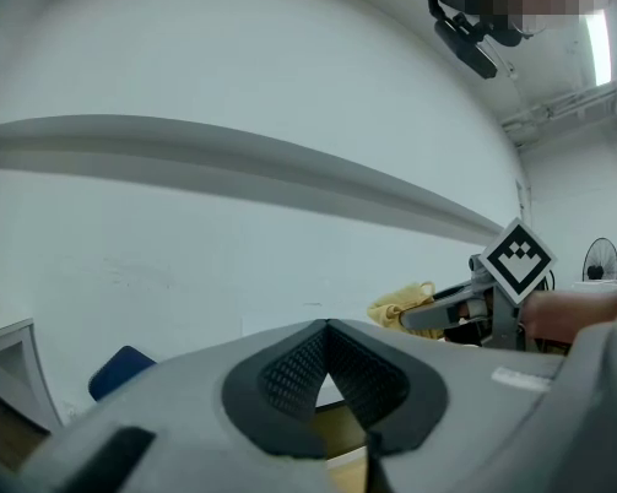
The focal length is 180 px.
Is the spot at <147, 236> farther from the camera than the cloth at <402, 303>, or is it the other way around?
spot at <147, 236>
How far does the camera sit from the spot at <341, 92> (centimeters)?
57.0
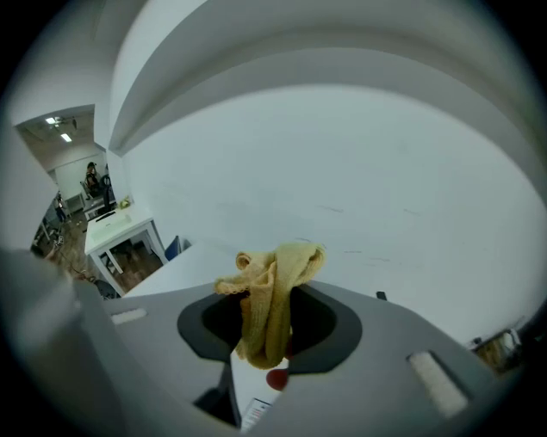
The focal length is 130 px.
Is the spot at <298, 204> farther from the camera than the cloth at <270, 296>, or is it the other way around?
spot at <298, 204>
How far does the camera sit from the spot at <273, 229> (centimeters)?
35.0
